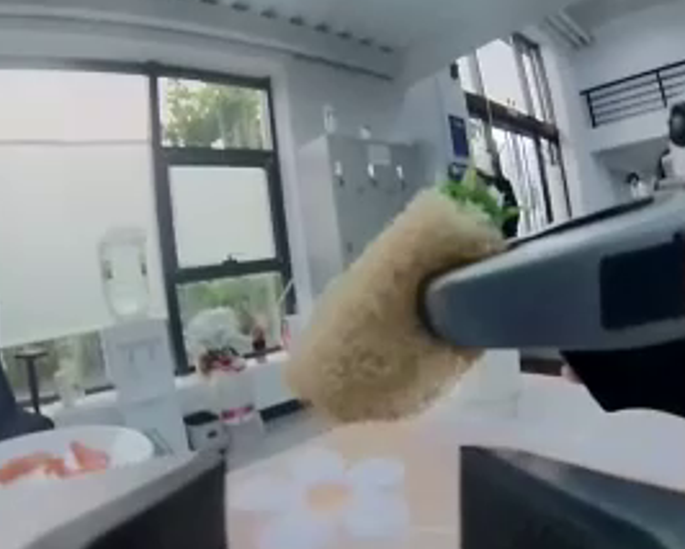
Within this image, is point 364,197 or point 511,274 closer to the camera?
point 511,274

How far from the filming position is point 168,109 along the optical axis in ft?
8.401

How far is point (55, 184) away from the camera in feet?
7.021

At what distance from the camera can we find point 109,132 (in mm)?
2343

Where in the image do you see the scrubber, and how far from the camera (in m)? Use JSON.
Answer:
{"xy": [372, 310], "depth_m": 0.129}

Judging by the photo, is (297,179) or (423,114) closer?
(297,179)

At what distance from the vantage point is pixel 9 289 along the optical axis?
1955 millimetres

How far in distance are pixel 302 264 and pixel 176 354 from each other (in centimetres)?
109.7

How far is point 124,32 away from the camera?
6.780 ft

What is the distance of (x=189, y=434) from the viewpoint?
1991 mm

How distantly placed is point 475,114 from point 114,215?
456.8 cm

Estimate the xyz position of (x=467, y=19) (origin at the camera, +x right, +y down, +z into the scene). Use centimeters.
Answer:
(103.2, -211.1, 276.7)

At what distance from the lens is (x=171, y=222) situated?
2.529m

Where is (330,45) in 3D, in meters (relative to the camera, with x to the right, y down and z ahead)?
(-0.101, -1.927, 2.959)

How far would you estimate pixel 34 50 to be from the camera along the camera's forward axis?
188.5 centimetres

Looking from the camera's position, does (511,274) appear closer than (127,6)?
Yes

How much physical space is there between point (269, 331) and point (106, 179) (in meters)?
1.593

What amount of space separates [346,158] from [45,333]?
7.435 feet
